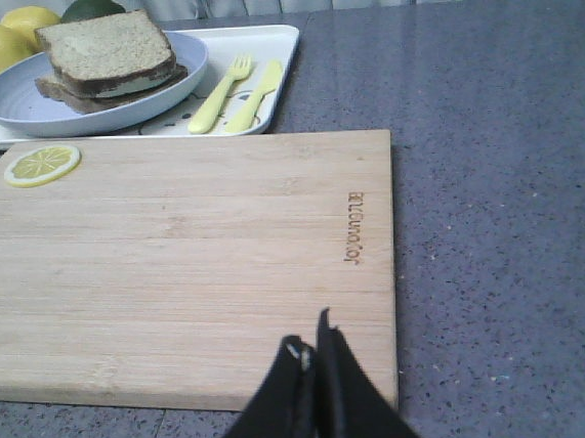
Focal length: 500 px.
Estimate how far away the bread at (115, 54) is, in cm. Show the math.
True span ≈ 10.8 cm
Edge pixels: (52, 66), (170, 45)
Span in the image = √((170 − 52)² + (66 − 45)²) = 120 px
Depth = focal length × true span / span in the image = 500 × 10.8 / 120 = 45.0 cm
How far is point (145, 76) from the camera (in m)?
0.46
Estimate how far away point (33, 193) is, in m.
0.39
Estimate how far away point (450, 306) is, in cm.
28.2
